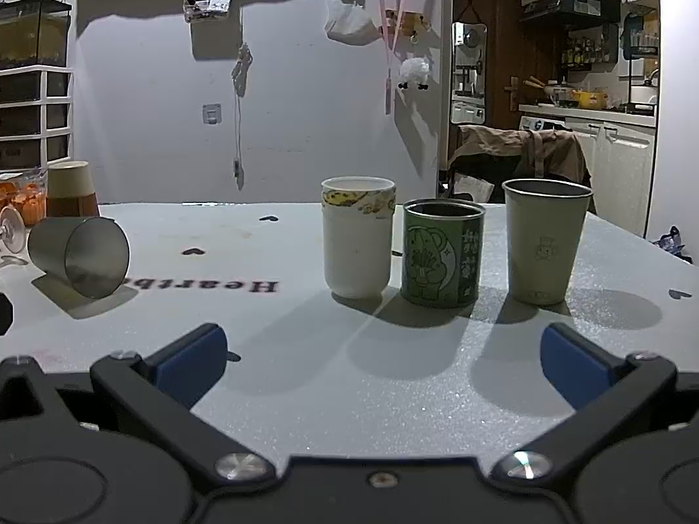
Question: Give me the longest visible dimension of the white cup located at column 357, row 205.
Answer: 4.2 inches

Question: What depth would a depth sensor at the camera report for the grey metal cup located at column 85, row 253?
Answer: 14.8 inches

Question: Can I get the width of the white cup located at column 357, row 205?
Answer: 2.3 inches

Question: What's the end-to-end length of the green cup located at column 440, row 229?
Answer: 3.9 inches

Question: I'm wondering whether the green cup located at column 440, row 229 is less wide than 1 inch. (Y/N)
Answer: N

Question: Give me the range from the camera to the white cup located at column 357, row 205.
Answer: 15.7 inches

